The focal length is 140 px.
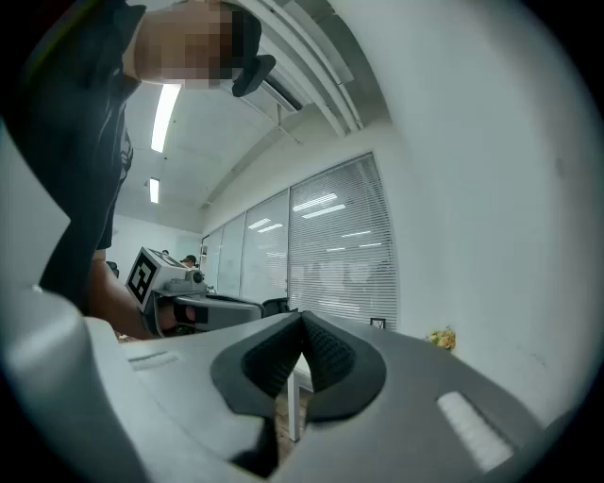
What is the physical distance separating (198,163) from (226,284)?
2.85 meters

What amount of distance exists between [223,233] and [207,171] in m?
1.64

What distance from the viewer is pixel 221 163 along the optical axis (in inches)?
110.43

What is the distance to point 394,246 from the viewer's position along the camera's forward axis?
3.288ft

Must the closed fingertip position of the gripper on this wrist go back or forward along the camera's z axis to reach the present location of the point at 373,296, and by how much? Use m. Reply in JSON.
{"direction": "forward", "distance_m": 0.926}

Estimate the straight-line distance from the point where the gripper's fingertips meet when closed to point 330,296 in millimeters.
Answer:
1284

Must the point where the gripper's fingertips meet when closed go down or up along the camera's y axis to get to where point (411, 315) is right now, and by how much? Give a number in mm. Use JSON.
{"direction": "down", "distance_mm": 493}

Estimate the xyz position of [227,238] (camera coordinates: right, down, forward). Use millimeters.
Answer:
(-1685, -41, 3026)

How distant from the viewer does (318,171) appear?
1619mm

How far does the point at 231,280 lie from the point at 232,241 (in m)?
0.82

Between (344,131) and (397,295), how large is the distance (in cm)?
181.3

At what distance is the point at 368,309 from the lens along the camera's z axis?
103.1 cm

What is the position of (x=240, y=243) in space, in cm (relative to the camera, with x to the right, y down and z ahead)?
(-117.4, 7.3, 257.5)

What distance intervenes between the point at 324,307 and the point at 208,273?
3.82 m

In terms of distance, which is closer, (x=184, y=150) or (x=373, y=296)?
(x=373, y=296)

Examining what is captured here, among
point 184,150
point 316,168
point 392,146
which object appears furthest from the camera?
point 184,150

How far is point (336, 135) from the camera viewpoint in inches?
60.98

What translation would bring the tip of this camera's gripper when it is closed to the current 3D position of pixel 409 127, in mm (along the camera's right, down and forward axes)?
(703, -786, 548)

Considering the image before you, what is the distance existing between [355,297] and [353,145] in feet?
5.13

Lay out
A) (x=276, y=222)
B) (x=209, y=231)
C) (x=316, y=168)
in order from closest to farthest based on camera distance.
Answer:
1. (x=316, y=168)
2. (x=276, y=222)
3. (x=209, y=231)

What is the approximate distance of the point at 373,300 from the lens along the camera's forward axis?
102.5cm

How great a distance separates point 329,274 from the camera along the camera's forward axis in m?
1.32

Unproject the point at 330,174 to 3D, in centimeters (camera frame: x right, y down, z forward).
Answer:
(32.3, -74.9, 151.9)

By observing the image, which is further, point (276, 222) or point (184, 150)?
point (184, 150)

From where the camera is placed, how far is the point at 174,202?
405.2cm

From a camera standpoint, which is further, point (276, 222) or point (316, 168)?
point (276, 222)

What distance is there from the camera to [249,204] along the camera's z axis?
101.93 inches
